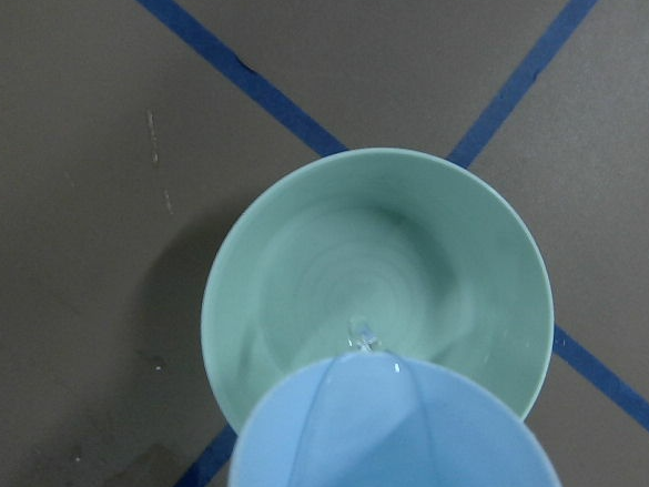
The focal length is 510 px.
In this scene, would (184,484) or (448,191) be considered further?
(184,484)

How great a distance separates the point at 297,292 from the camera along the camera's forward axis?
0.208 meters

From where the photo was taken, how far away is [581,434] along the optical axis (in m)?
0.224

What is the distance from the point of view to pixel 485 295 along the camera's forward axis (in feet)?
0.660

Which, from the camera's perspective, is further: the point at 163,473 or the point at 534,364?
the point at 163,473

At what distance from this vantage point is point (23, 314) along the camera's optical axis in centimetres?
20.5

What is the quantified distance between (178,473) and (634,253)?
21.8 centimetres

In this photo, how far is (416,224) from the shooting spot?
20.6cm

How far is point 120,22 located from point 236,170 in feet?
0.248

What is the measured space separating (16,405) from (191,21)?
171 mm

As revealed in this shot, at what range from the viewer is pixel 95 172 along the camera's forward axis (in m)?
0.208

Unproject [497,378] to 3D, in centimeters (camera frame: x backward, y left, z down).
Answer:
(-19.3, -6.6, 5.1)

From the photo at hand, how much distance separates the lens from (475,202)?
181mm

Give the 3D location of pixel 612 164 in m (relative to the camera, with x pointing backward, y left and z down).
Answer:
(-0.225, -0.127, -0.035)

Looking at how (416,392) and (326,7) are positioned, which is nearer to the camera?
(416,392)

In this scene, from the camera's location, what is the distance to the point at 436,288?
0.695ft

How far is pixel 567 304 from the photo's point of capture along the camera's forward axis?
0.224 meters

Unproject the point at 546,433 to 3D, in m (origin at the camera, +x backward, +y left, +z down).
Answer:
(-0.223, -0.097, 0.083)

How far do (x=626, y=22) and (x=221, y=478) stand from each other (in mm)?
263

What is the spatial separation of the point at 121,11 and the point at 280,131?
0.080m
